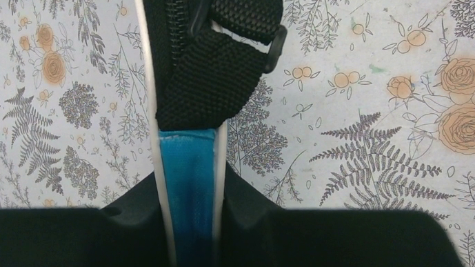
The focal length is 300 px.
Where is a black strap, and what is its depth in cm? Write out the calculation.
Location: (220, 66)
Opposite edges: (192, 25), (275, 63)
Apparent span = √((275 − 192)² + (63 − 25)²) = 91 px
True span ≈ 2.7 cm
Distance from the camera = focal length × true span / apparent span = 300 × 2.7 / 91 = 8.9 cm
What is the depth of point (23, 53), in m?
0.391
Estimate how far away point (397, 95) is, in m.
0.239
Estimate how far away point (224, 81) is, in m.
0.086
